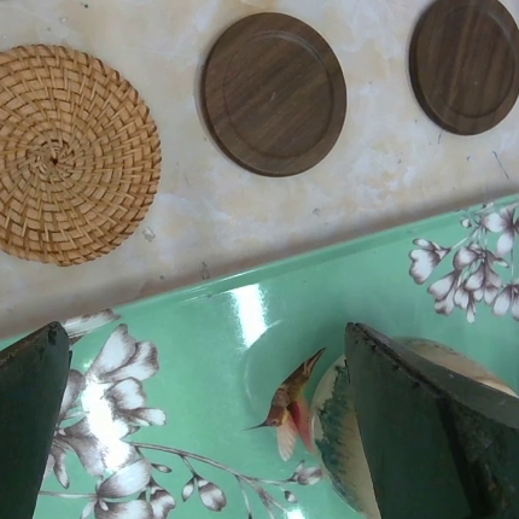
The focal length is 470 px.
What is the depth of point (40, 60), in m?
0.228
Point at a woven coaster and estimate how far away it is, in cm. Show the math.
Position in the image: (48, 145)
Endpoints: (0, 248), (95, 58)
Span in the image = √((95 − 0)² + (248 − 58)²) = 212 px
True span ≈ 10.6 cm
Distance = focal length × true span / span in the image = 470 × 10.6 / 212 = 23.5 cm
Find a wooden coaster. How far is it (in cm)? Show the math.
Position in the image: (274, 100)
Endpoints: (274, 13), (274, 175)
Span in the image = 175 − 13 = 162 px
True span ≈ 9.0 cm
Distance = focal length × true span / span in the image = 470 × 9.0 / 162 = 26.1 cm
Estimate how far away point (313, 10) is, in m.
0.272
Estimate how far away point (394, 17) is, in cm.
28.9
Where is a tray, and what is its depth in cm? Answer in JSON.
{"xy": [158, 477], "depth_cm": 26.7}
